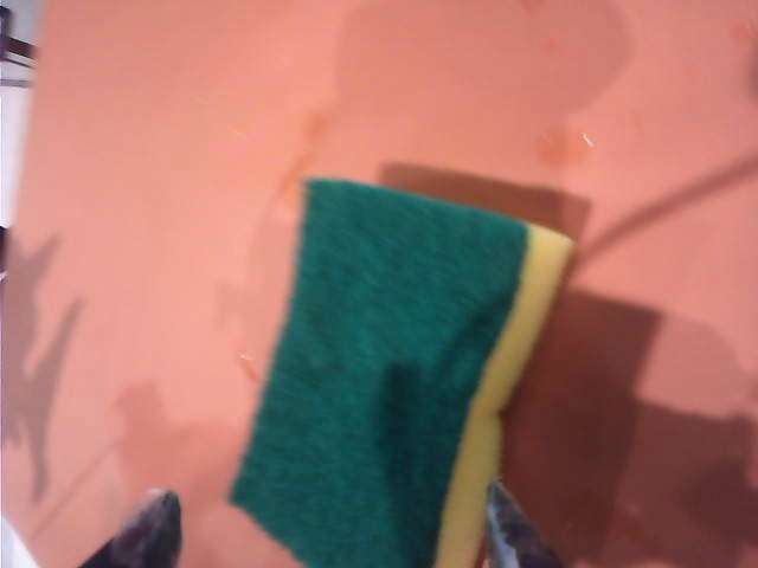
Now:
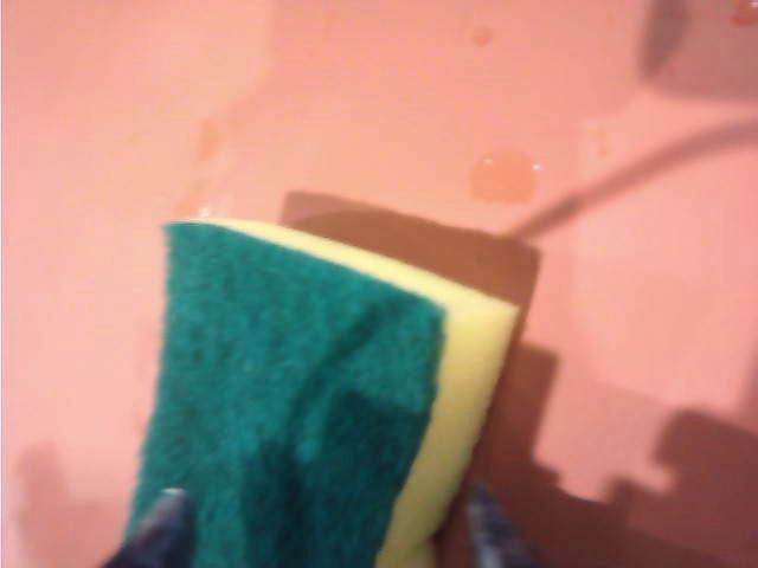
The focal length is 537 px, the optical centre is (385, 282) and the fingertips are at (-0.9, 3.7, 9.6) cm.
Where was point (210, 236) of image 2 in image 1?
[342, 186]
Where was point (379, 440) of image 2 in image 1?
[476, 317]
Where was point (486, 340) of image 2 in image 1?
[552, 256]
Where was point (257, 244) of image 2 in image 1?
[382, 191]
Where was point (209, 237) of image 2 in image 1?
[341, 187]
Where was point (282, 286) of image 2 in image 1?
[402, 216]
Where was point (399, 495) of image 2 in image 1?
[486, 361]
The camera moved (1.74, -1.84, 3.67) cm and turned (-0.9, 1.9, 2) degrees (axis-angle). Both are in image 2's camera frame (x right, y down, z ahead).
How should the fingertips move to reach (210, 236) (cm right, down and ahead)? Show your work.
Same point in image 1: (342, 186)
Lens distortion: small
With the camera's turn undone = (342, 186) rotated by (0.9, -1.9, -2) degrees = (320, 179)
Disparity in x = 320 - 210 = 110 px
Pixels from centre = 320 - 385 = -65 px
Depth = (focal length * move right - pixels from centre * move ahead) / disparity = (537 * 1.74 - (-65) * 3.67) / 110 = (934.38 - (-238.55)) / 110 = 1172.93 / 110 = 10.7 cm
Right of the camera = (x - centre x) * depth / focal length = (210 - 385) * 10.7 / 537 = -3.5 cm
Down from the camera = (y - centre y) * depth / focal length = (236 - 282) * 10.7 / 537 = -0.9 cm
Offset = (right, down, depth) - fingertips = (-3.5, -0.9, 10.7) - (-0.9, 3.7, 9.6) = (-2.6, -4.6, 1.1) cm
Is that point where the fingertips would close? no
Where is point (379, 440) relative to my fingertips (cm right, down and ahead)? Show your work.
Same point in image 1: (476, 317)
Lens distortion: small
With the camera's turn undone = (476, 317) rotated by (0.9, -1.9, -2) degrees = (459, 306)
Disparity in y = 306 - 440 = -134 px
Pixels from centre = 306 - 282 = 24 px
Depth = (focal length * move down - pixels from centre * move ahead) / disparity = (537 * (-1.84) - 24 * 3.67) / (-134) = (-988.08 - 88.08) / (-134) = -1076.16 / (-134) = 8.0 cm
Right of the camera = (x - centre x) * depth / focal length = (379 - 385) * 8.0 / 537 = -0.1 cm
Down from the camera = (y - centre y) * depth / focal length = (440 - 282) * 8.0 / 537 = 2.4 cm
Offset = (right, down, depth) - fingertips = (-0.1, 2.4, 8.0) - (-0.9, 3.7, 9.6) = (0.8, -1.3, -1.6) cm
Is that point where the fingertips would close? no
